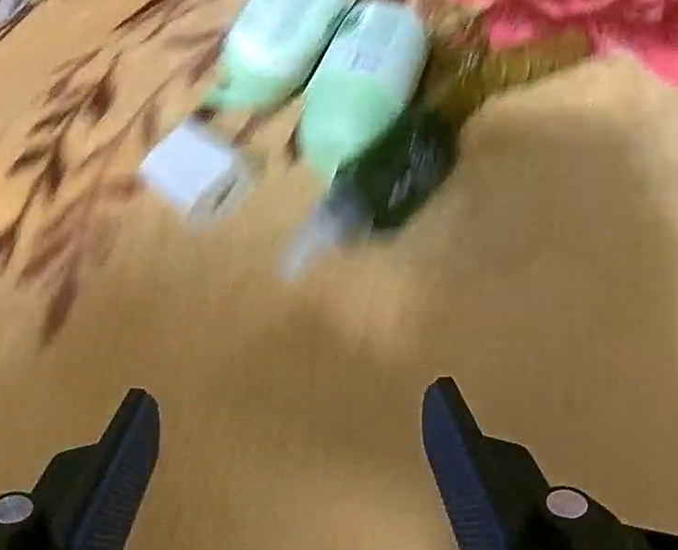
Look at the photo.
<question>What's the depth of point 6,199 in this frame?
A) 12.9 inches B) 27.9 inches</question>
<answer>A</answer>
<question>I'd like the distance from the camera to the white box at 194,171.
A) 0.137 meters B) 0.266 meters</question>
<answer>B</answer>
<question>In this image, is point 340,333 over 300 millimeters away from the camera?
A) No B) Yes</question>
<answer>A</answer>
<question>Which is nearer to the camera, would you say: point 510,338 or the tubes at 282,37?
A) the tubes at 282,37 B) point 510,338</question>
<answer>B</answer>
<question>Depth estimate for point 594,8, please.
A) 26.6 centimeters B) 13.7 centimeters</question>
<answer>A</answer>
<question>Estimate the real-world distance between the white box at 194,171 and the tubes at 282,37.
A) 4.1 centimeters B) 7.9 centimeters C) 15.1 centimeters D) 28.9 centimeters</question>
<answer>B</answer>
